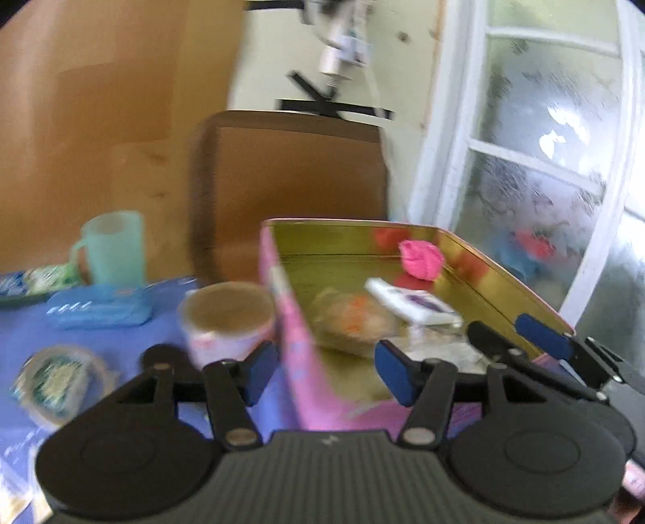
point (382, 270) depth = 45.5cm.
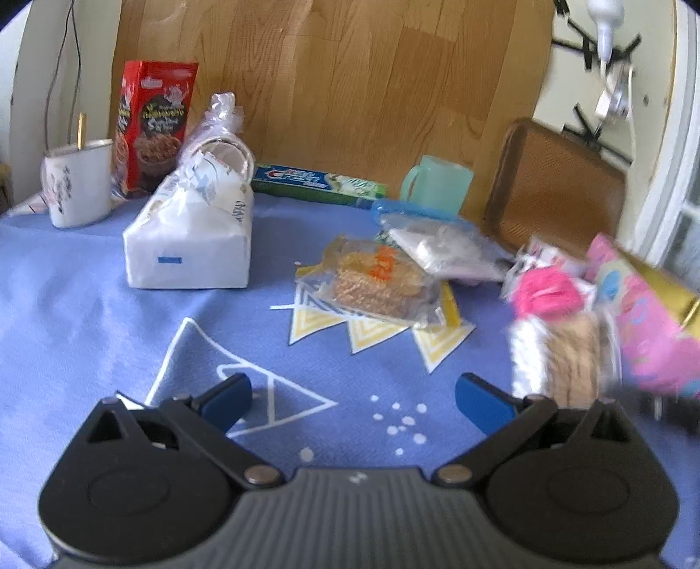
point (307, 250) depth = 29.6cm.
